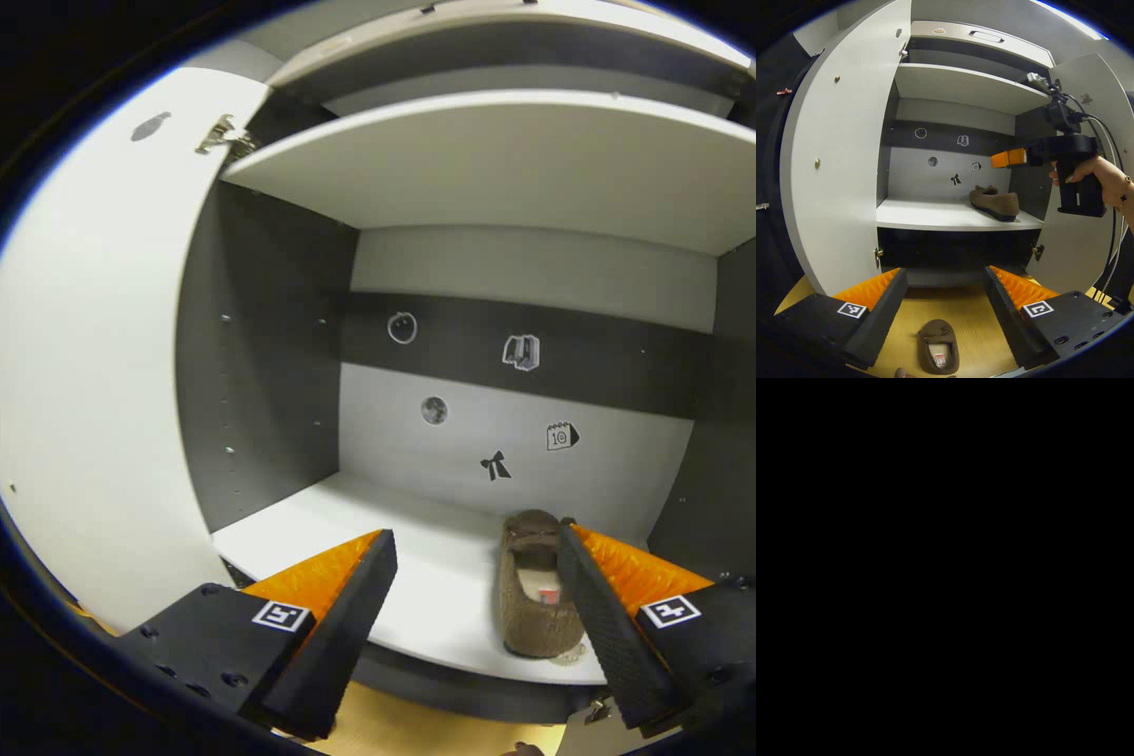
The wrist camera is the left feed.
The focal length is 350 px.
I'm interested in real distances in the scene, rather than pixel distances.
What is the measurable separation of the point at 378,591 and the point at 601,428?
1.136ft

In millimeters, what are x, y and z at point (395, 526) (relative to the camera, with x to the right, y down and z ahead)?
(12, 220, 401)

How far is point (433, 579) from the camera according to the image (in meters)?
0.30

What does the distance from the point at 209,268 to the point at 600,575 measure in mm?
395

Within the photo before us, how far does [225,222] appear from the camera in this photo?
0.29m

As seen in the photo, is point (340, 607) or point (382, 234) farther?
point (382, 234)

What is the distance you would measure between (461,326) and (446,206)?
17.6 centimetres

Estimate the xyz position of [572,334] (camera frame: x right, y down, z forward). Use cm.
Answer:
(22.4, -6.2, 34.0)

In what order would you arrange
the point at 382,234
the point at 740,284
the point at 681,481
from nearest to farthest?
the point at 740,284 → the point at 681,481 → the point at 382,234

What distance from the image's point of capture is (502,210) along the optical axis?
1.059ft

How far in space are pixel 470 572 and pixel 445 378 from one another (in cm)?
27.9

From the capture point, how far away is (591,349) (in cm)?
32.9

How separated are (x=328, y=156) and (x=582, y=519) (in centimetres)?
56.0

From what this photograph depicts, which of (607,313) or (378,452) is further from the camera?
(378,452)

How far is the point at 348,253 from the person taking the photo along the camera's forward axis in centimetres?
48.3

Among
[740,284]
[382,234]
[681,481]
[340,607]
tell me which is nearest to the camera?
[340,607]

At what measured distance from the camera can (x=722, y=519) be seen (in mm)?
139

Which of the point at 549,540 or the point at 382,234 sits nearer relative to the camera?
the point at 549,540

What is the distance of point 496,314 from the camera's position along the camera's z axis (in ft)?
1.28

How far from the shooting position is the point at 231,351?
35.0cm

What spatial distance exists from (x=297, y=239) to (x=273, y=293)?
8.6 centimetres

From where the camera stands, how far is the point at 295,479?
0.47 meters

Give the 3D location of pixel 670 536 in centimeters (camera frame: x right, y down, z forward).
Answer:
(31.4, 21.2, 22.8)
